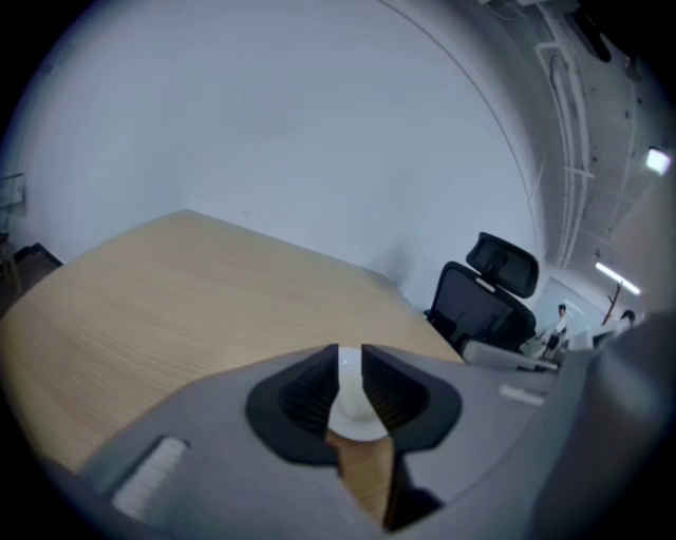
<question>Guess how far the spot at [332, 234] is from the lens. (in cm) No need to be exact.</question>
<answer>60 centimeters</answer>
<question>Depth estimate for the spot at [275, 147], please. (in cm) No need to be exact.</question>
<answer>41 centimeters</answer>
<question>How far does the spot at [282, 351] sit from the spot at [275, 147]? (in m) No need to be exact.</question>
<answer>0.56 meters</answer>
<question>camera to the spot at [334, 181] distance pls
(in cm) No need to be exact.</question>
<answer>52 centimeters</answer>
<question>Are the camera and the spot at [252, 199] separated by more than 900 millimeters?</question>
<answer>No</answer>
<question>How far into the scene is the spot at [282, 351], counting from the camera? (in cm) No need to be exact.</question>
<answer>24 centimeters</answer>
